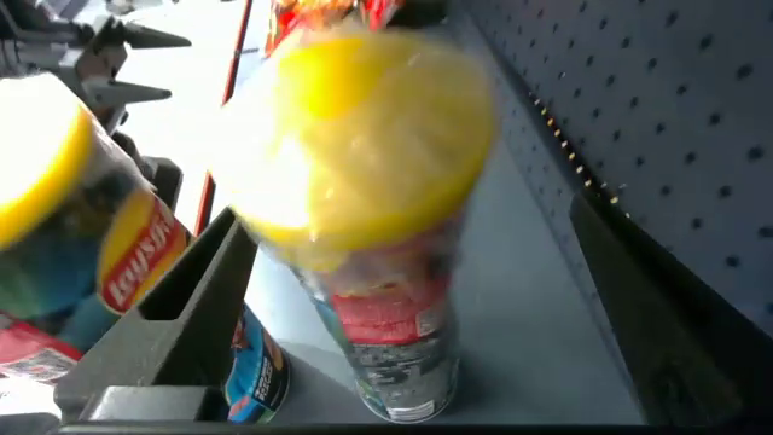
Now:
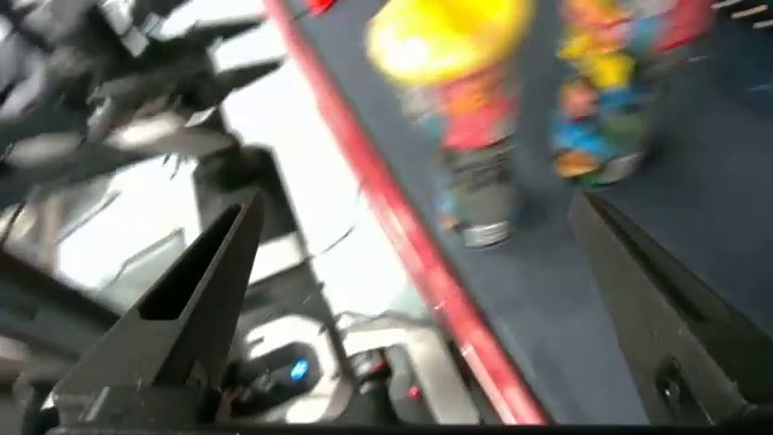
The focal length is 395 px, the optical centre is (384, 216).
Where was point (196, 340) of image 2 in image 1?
on the gripper
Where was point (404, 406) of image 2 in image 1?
out of view
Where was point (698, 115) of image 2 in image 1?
[555, 368]
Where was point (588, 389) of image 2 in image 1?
out of view
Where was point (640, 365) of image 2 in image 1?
on the gripper
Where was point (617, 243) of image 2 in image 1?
on the gripper
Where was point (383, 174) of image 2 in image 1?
hidden
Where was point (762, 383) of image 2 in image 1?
on the gripper
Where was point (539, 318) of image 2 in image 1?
out of view
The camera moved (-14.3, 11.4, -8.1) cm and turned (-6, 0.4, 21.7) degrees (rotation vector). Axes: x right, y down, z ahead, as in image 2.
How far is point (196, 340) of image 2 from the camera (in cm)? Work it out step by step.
Same point in image 1: it moves with the camera, so can't triangulate
Depth ≈ 8.0 cm
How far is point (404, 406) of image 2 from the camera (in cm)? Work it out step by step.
Same point in image 1: out of view, so can't triangulate
Depth ≈ 101.5 cm
